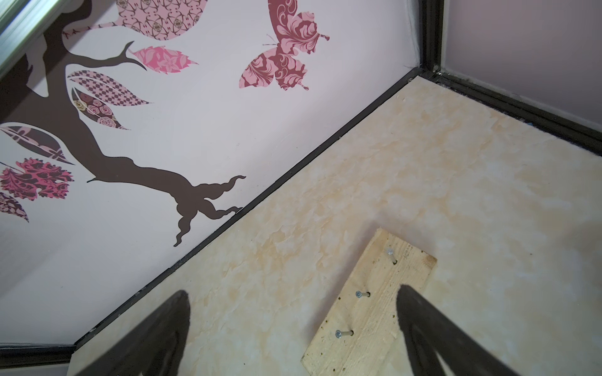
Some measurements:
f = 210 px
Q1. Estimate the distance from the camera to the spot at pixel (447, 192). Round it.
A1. From the lens, the spot at pixel (447, 192) is about 33 cm away.

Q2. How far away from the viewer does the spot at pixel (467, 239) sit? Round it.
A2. The spot at pixel (467, 239) is at a depth of 29 cm.

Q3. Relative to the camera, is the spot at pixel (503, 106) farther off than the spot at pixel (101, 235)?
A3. Nope

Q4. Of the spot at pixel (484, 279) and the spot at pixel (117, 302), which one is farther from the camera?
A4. Measured from the camera, the farther of the spot at pixel (117, 302) and the spot at pixel (484, 279) is the spot at pixel (117, 302).

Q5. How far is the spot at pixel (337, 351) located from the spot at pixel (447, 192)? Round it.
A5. The straight-line distance between the spot at pixel (337, 351) and the spot at pixel (447, 192) is 27 cm.

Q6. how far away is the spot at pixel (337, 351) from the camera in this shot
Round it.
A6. From the lens, the spot at pixel (337, 351) is about 27 cm away.

